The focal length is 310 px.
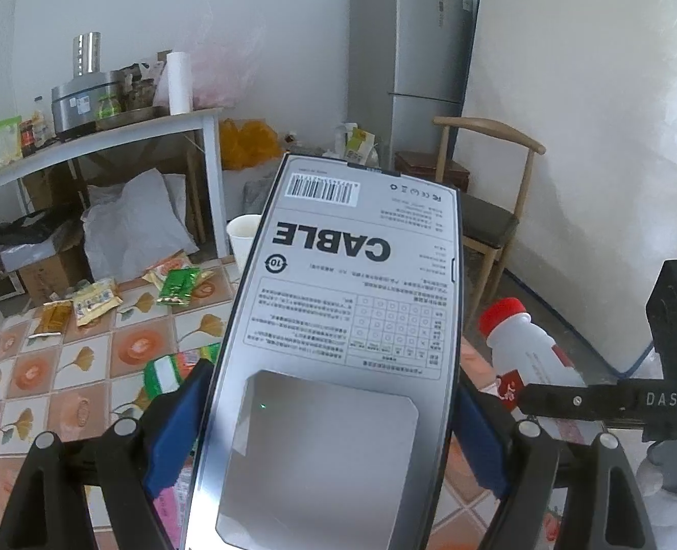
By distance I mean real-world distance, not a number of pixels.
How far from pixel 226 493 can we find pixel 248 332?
0.179 feet

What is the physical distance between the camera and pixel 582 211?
988 millimetres

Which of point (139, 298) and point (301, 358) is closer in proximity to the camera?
point (301, 358)

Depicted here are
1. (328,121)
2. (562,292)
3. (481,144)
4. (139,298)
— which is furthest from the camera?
(328,121)

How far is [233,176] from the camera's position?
153.0 cm

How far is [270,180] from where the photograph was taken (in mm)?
1507

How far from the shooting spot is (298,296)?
105mm

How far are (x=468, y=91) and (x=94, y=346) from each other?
194.0cm

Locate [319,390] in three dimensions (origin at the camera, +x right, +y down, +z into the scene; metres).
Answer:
(-0.006, 0.035, 0.091)

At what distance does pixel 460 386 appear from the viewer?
0.313 feet

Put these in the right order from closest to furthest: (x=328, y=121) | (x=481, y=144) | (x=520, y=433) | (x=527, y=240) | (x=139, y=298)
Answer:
(x=520, y=433) → (x=139, y=298) → (x=527, y=240) → (x=481, y=144) → (x=328, y=121)

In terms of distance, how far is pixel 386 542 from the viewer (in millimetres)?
69

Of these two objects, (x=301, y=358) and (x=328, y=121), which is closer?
(x=301, y=358)

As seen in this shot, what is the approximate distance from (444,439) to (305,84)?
7.221ft

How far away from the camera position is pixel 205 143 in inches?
30.47

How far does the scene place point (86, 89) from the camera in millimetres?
613

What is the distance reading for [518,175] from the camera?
1.274 metres

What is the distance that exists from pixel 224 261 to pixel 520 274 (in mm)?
1369

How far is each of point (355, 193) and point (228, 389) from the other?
0.088 m

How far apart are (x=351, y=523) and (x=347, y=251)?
92mm

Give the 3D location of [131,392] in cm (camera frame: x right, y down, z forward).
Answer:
(-24.5, 13.9, 29.6)

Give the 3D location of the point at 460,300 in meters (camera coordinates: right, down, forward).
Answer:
(0.045, 0.009, 0.110)

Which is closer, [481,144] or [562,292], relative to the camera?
[562,292]
